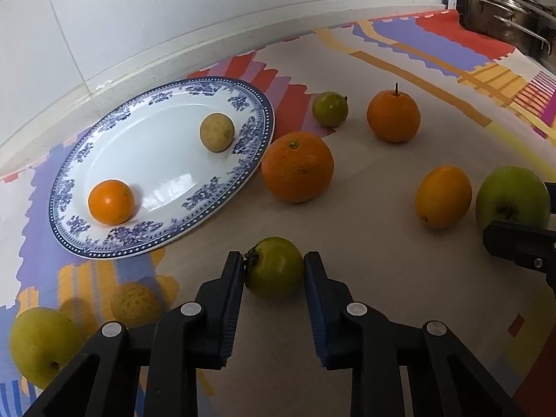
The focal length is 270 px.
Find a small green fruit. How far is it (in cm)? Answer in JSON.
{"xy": [274, 265], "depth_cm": 10.8}
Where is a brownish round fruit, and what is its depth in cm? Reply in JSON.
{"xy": [217, 133], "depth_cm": 18.2}
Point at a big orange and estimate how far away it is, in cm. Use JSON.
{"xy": [297, 166], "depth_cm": 13.7}
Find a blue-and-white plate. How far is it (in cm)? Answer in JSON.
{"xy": [259, 113], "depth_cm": 20.3}
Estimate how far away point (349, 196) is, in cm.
15.4
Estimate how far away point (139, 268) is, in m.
0.140
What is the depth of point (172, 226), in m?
0.144
